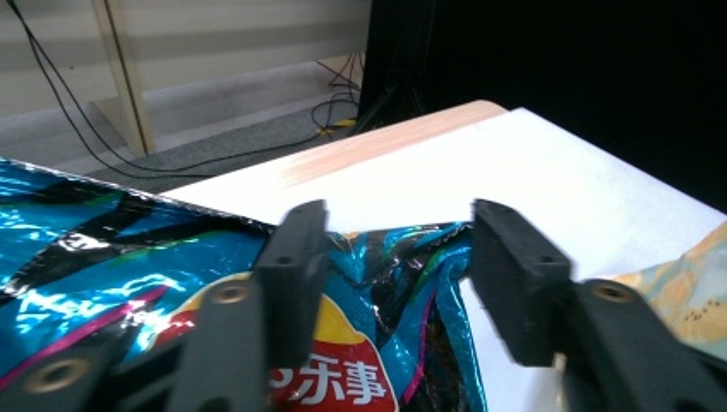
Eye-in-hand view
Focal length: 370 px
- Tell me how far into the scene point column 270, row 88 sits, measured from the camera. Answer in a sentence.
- That's 1.89 metres.
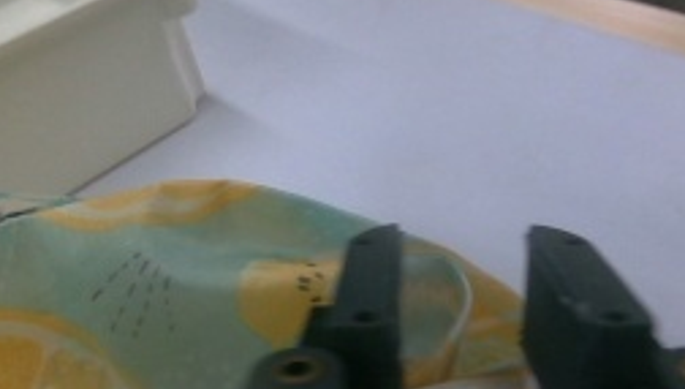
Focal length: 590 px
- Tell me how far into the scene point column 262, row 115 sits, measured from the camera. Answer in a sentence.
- That's 0.32 metres.
